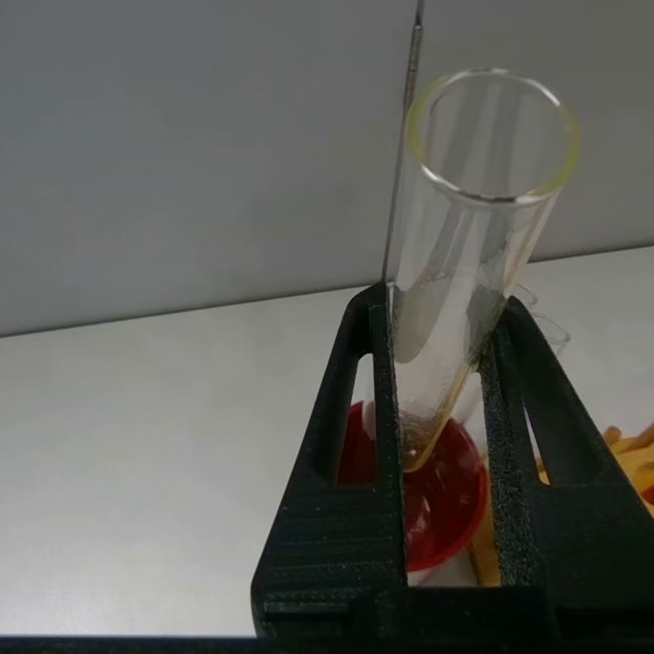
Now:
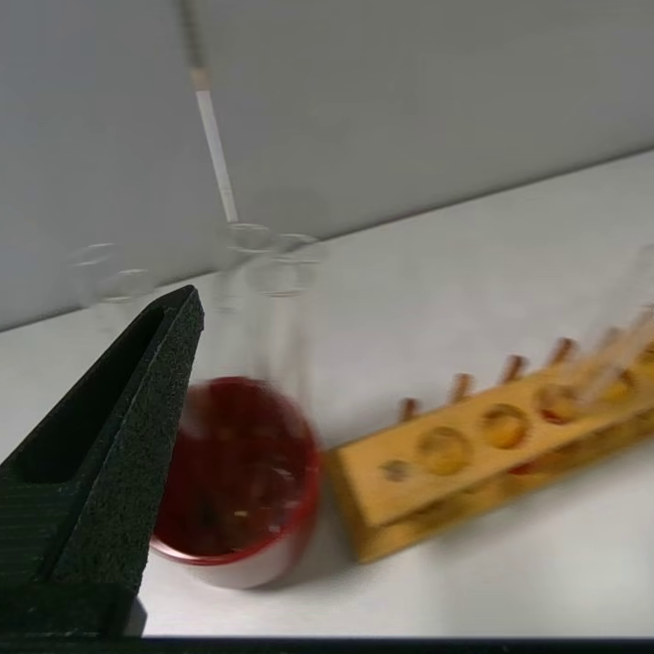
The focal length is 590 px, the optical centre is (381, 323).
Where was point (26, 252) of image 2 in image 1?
[207, 247]
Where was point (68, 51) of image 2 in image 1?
[306, 82]
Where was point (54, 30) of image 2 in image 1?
[301, 63]
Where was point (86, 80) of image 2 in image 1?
[311, 108]
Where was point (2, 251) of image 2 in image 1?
[188, 244]
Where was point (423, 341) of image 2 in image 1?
hidden
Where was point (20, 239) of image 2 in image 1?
[206, 236]
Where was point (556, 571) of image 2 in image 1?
out of view
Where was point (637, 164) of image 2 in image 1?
out of view
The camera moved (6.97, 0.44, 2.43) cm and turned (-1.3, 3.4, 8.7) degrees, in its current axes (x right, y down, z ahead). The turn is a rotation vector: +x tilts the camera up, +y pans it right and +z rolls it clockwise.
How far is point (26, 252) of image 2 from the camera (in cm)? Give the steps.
In image 1: (207, 247)
Lens distortion: small
Without the rotation = (207, 247) rotated by (1.3, -3.4, -8.7) degrees = (157, 262)
Disparity in x = 157 - 26 = 131 px
Pixels from centre = 157 - 381 = -224 px
Depth = (focal length * move right - pixels from centre * move ahead) / disparity = (590 * 6.97 - (-224) * 2.43) / 131 = (4112.3 - (-544.32)) / 131 = 4656.62 / 131 = 35.5 cm
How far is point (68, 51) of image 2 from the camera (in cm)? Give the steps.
In image 1: (306, 82)
Lens distortion: small
Without the rotation = (306, 82) rotated by (1.3, -3.4, -8.7) degrees = (232, 81)
Disparity in x = 232 - 68 = 164 px
Pixels from centre = 232 - 381 = -149 px
Depth = (focal length * move right - pixels from centre * move ahead) / disparity = (590 * 6.97 - (-149) * 2.43) / 164 = (4112.3 - (-362.07)) / 164 = 4474.37 / 164 = 27.3 cm
